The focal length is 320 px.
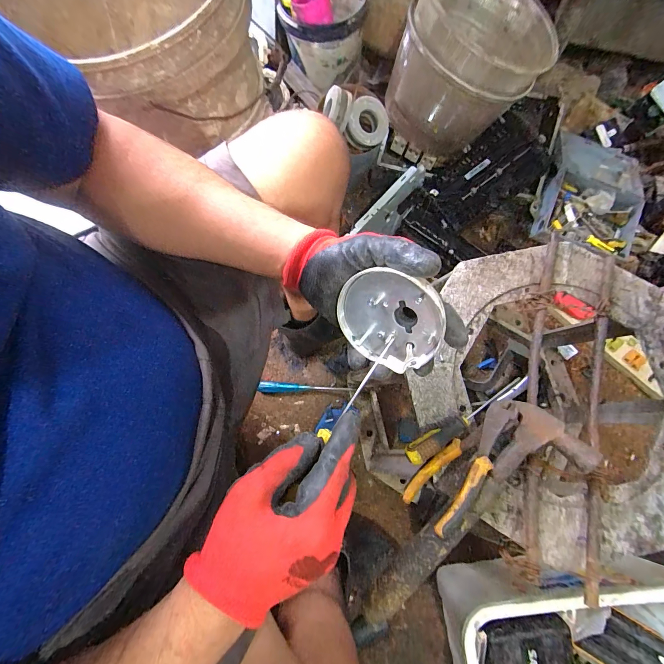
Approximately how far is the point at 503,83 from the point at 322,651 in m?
0.906

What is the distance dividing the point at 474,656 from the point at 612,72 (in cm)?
146.3

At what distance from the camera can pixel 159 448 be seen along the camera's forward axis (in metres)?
0.287

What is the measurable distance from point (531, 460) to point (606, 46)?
1.257 m

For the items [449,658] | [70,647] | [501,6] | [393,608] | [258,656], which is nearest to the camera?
[70,647]

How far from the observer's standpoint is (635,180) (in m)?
0.736

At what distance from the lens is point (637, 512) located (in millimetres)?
377

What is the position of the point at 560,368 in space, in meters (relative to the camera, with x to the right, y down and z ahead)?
(0.536, 0.085, 0.749)

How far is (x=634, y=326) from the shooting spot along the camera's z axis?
0.436m

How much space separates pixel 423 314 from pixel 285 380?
1.896 ft

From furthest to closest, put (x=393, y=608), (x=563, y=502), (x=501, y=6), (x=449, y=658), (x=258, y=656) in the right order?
(x=501, y=6) > (x=449, y=658) > (x=563, y=502) > (x=393, y=608) > (x=258, y=656)

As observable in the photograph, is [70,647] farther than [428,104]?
No

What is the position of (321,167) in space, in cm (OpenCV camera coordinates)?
(-1.2, -18.3, 35.6)

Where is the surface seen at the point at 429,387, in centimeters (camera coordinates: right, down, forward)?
(12.7, 7.2, 41.4)

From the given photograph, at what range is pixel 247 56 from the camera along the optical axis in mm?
459

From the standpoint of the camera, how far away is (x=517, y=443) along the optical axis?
0.379m

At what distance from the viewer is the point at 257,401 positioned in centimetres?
78.8

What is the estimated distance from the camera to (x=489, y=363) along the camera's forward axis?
770mm

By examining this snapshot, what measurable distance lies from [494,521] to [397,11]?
1.112m

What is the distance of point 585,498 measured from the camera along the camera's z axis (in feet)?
1.276

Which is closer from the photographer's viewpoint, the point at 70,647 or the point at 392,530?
the point at 70,647

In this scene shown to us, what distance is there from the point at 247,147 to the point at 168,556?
414mm
